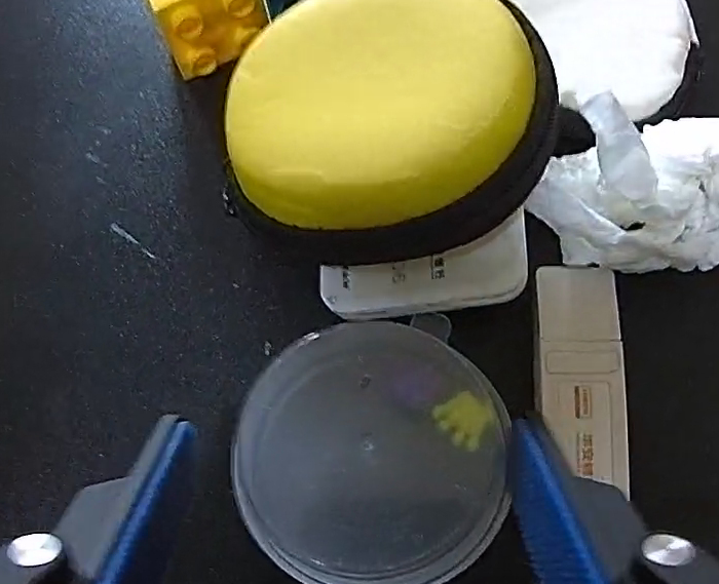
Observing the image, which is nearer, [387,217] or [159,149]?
[387,217]

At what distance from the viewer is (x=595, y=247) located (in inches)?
5.14

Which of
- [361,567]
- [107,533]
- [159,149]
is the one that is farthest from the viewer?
[159,149]

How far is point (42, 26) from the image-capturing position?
0.207m

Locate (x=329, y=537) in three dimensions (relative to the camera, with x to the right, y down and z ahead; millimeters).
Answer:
(-5, 45, 111)

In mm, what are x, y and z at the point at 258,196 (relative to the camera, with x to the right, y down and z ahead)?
(-21, -20, 130)

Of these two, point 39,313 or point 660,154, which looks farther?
point 39,313

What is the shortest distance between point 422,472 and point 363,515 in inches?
0.53

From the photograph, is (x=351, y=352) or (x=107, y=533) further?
(x=351, y=352)

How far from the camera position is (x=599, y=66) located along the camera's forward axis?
6.01 inches

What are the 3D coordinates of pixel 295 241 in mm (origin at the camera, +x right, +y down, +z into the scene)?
(-13, -10, 129)

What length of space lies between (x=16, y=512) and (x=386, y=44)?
5.64 inches

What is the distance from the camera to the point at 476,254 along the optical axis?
5.35 inches

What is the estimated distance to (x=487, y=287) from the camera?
0.134 metres

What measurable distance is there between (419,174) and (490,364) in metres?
0.050

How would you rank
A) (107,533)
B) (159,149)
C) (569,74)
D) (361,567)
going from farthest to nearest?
(159,149)
(569,74)
(361,567)
(107,533)

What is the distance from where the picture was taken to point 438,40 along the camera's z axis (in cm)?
12.6

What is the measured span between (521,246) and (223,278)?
0.073 m

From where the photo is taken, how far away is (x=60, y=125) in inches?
7.23

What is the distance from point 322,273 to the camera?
0.146 meters

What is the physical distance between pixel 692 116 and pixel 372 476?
0.139 m

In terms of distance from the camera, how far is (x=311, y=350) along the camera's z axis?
127 millimetres
